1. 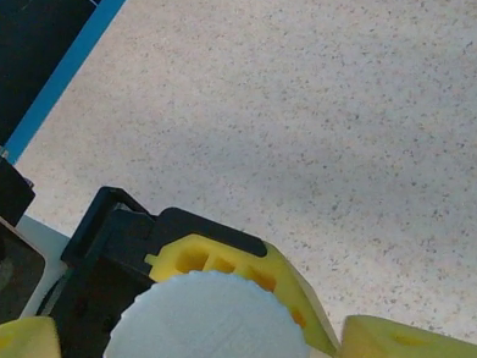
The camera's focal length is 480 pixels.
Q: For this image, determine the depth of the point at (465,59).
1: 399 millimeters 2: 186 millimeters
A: 1
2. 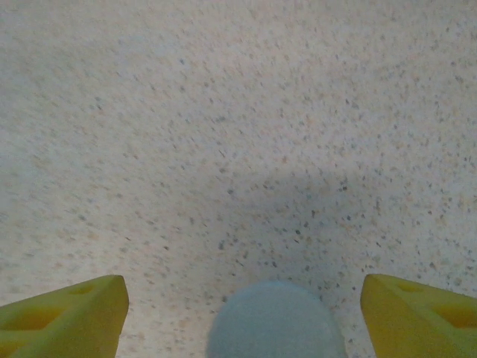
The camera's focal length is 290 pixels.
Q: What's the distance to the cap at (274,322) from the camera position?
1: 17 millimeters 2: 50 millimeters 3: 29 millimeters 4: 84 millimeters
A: 4
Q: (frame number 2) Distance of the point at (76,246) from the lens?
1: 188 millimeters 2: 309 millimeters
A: 1
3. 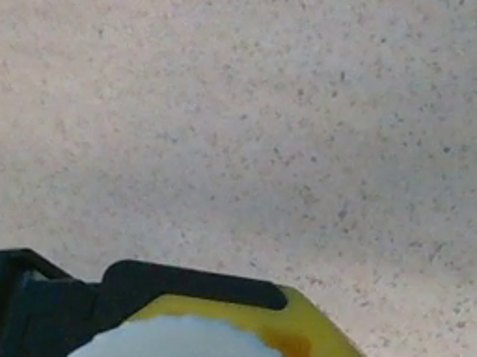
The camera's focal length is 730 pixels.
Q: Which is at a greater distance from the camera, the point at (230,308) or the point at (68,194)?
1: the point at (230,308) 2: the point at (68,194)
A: 2
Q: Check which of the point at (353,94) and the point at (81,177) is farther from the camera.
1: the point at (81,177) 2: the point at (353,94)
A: 1
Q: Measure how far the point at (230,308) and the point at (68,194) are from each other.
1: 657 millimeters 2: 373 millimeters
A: 2
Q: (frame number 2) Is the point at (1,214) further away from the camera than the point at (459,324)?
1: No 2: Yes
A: 2
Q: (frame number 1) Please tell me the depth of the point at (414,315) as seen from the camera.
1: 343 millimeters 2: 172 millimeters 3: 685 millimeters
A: 1
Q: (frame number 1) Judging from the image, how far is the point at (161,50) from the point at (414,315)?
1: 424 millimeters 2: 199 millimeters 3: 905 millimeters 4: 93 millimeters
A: 1
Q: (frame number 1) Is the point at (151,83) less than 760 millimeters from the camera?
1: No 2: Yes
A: 2
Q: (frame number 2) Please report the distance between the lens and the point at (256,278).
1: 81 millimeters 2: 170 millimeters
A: 2
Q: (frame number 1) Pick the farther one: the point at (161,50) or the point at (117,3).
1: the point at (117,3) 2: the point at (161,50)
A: 1
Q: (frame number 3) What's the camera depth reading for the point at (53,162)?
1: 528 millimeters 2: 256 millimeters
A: 1
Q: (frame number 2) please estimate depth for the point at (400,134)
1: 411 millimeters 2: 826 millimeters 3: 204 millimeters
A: 3
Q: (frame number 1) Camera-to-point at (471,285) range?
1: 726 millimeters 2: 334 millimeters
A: 2
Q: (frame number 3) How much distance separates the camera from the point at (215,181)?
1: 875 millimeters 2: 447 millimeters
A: 2
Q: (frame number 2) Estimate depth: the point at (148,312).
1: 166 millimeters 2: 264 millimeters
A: 1
